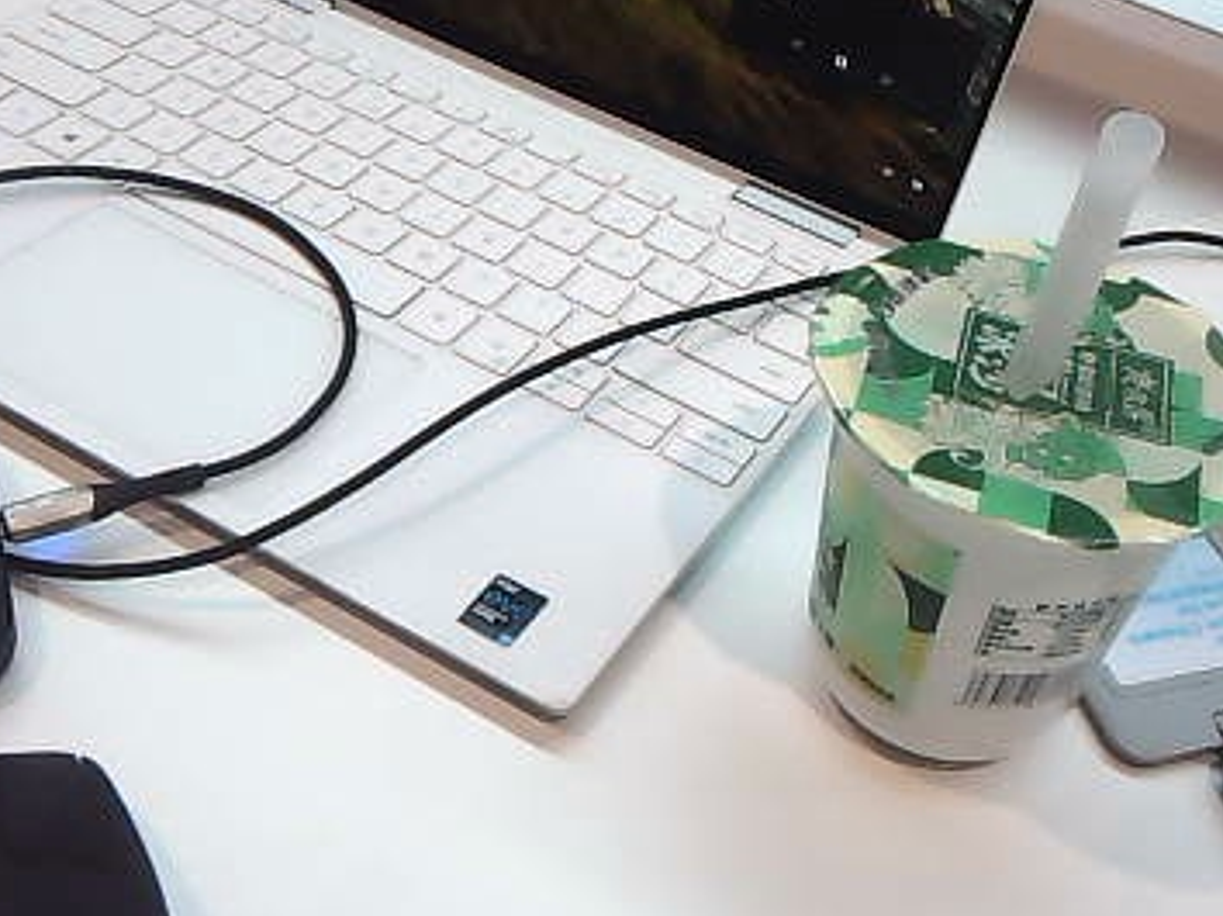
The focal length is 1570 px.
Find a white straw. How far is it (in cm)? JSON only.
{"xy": [1086, 247], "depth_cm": 27.9}
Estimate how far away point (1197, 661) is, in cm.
37.9
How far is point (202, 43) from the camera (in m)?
0.520
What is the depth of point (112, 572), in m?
0.352
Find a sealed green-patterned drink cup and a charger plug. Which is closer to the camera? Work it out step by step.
Sealed green-patterned drink cup: at (1007, 509), depth: about 28.1 cm
Charger plug: at (57, 509), depth: about 35.9 cm
Compare the depths: 28.1 < 35.9
Answer: sealed green-patterned drink cup
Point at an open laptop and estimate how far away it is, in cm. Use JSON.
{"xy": [367, 160], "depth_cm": 48.3}
